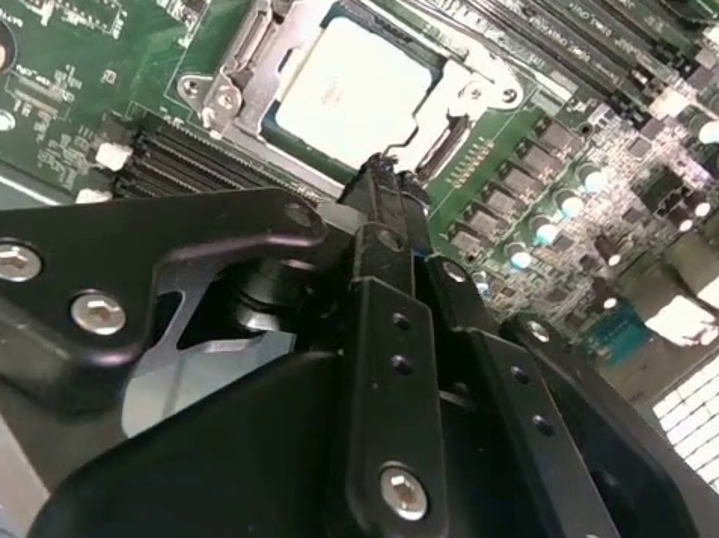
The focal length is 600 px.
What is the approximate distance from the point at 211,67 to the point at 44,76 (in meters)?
0.058

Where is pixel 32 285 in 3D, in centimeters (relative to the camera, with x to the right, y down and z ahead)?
(-3.8, 0.2, 6.7)

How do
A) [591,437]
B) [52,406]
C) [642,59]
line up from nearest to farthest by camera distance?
1. [52,406]
2. [591,437]
3. [642,59]

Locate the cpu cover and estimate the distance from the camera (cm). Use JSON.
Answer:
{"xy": [257, 45], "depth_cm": 18.6}

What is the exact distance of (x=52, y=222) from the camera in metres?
0.077

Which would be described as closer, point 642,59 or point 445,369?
point 445,369

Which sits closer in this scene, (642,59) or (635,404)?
(642,59)

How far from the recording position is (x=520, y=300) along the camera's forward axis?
10.15 inches

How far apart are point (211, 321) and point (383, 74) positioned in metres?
0.116

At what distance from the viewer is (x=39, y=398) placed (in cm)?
6.7

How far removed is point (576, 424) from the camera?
104 millimetres

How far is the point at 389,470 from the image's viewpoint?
0.066 m

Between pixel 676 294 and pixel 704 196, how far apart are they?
0.131 feet

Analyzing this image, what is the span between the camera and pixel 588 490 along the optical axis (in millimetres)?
77

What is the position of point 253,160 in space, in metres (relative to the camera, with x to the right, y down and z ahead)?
(-0.039, -0.040, 0.216)

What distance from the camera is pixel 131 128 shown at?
0.194 meters

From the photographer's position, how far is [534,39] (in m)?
0.192

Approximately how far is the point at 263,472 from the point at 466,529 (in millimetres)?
25
